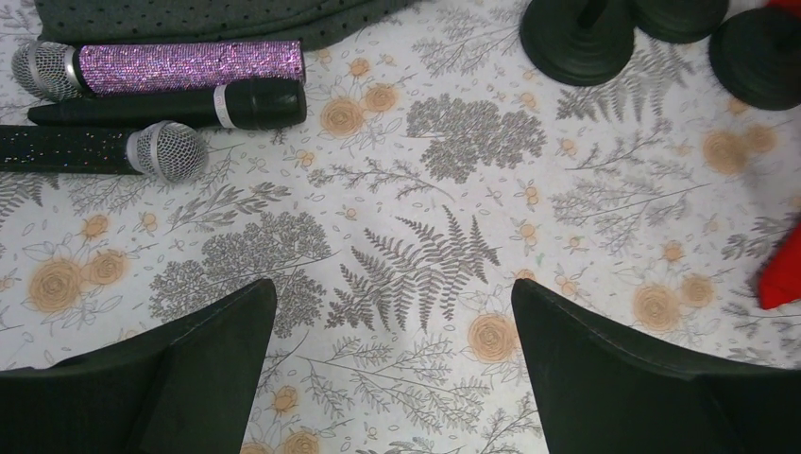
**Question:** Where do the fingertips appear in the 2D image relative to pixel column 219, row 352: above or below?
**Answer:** Above.

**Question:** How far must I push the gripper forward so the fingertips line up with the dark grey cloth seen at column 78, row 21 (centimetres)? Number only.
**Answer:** 28.6

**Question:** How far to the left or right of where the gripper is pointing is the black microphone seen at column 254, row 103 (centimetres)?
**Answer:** left: 12.1

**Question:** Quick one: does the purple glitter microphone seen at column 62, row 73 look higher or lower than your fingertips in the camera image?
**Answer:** Higher.

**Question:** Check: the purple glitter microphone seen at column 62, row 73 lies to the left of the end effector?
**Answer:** Yes.

